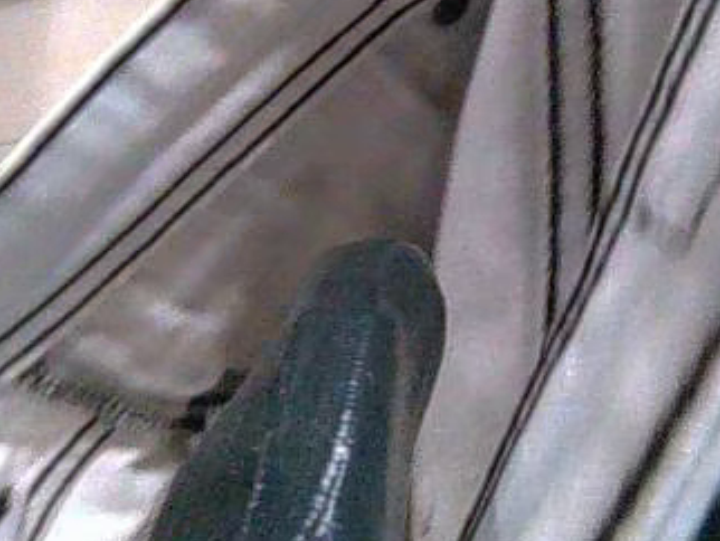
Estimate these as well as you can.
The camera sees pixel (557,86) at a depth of 0.120 metres.
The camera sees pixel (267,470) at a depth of 0.065 metres.
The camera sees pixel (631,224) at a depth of 0.082 metres.
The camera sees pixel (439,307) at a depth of 0.087 metres.
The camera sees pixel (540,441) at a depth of 0.086 metres.
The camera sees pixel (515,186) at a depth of 0.128 metres.
